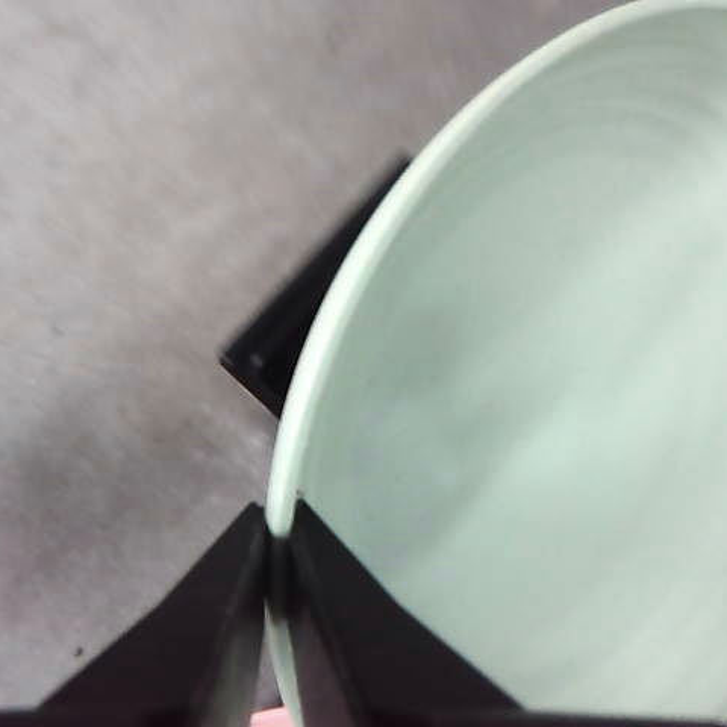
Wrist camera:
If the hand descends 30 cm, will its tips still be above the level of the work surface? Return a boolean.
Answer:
False.
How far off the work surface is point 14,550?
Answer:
0.0 cm.
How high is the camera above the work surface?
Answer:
31.8 cm.
